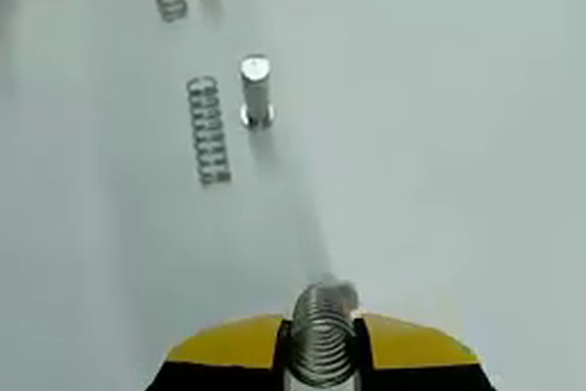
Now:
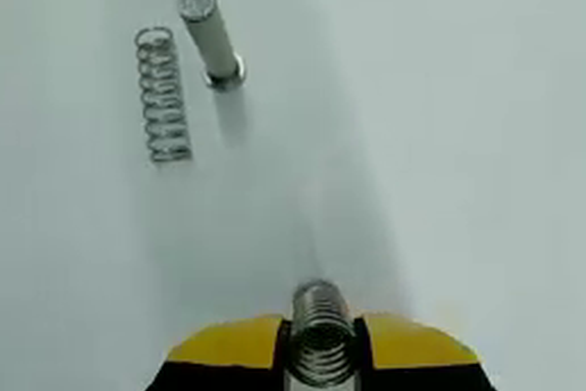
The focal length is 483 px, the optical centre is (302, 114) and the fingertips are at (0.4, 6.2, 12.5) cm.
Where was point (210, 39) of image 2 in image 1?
[256, 94]
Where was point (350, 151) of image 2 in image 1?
[361, 182]
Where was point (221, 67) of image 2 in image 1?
[257, 113]
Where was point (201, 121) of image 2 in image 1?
[238, 153]
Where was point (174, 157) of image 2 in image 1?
[218, 181]
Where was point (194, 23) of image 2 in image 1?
[250, 83]
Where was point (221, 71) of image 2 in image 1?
[257, 116]
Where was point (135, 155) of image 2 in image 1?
[183, 178]
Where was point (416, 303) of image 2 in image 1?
[413, 310]
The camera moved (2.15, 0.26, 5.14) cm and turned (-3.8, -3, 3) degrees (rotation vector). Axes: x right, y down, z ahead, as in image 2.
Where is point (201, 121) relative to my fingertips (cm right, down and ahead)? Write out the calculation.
Same point in image 1: (238, 153)
Lens distortion: small
With the camera's turn undone = (238, 153) rotated by (3.8, 3, -3) degrees = (265, 123)
Disparity in x = 265 − 201 = 64 px
Pixels from centre = 265 − 302 = -37 px
Depth = (focal length × move right − pixels from centre × move ahead) ÷ disparity = (483 × 2.15 − (-37) × 5.14) ÷ 64 = (1038.45 − (-190.18)) ÷ 64 = 1228.63 ÷ 64 = 19.2 cm
Right of the camera = (x − centre x) × depth ÷ focal length = (201 − 302) × 19.2 ÷ 483 = -4.0 cm
Down from the camera = (y − centre y) × depth ÷ focal length = (121 − 114) × 19.2 ÷ 483 = 0.3 cm
Offset = (right, down, depth) − fingertips = (-4.0, 0.3, 19.2) − (0.4, 6.2, 12.5) = (-4.4, -5.9, 6.7) cm
Between the fingers? no
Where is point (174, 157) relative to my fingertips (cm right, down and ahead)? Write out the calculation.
Same point in image 1: (218, 181)
Lens distortion: small
With the camera's turn undone = (218, 181) rotated by (3.8, 3, -3) degrees = (247, 152)
Disparity in x = 247 − 174 = 73 px
Pixels from centre = 247 − 302 = -55 px
Depth = (focal length × move right − pixels from centre × move ahead) ÷ disparity = (483 × 2.15 − (-55) × 5.14) ÷ 73 = (1038.45 − (-282.7)) ÷ 73 = 1321.15 ÷ 73 = 18.1 cm
Right of the camera = (x − centre x) × depth ÷ focal length = (174 − 302) × 18.1 ÷ 483 = -4.8 cm
Down from the camera = (y − centre y) × depth ÷ focal length = (157 − 114) × 18.1 ÷ 483 = 1.6 cm
Offset = (right, down, depth) − fingertips = (-4.8, 1.6, 18.1) − (0.4, 6.2, 12.5) = (-5.2, -4.6, 5.6) cm
Between the fingers? no
